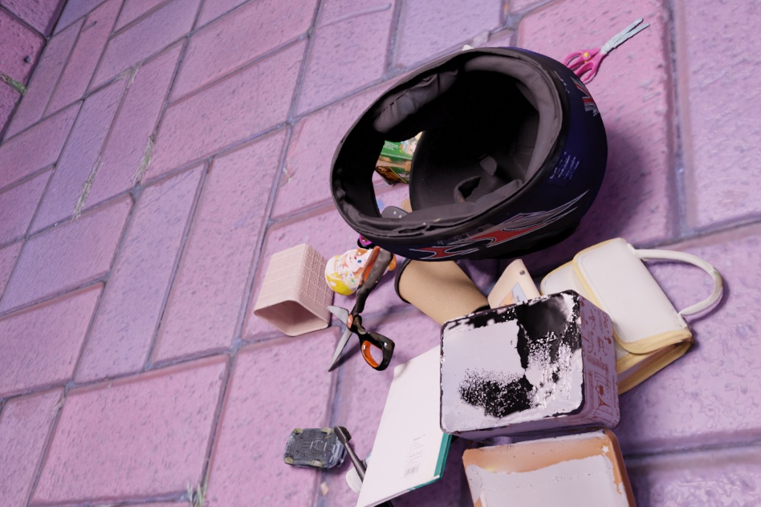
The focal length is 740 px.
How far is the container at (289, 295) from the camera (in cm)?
114.5
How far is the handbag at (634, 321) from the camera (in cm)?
82.1
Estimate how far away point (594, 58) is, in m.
1.036
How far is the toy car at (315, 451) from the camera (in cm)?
100.8
